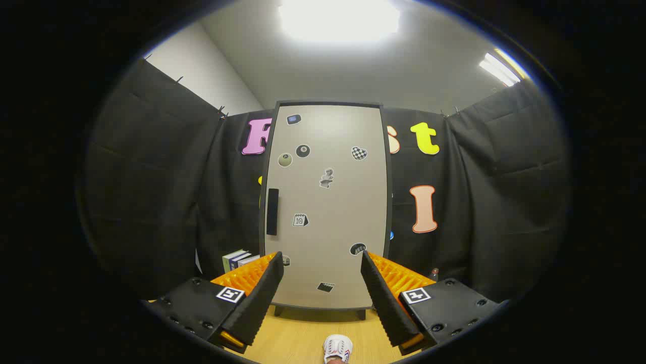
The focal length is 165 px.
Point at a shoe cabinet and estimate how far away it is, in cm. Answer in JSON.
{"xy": [329, 201], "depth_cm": 46.0}
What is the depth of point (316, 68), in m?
1.541
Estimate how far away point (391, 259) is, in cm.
80.0
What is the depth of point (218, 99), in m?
1.315
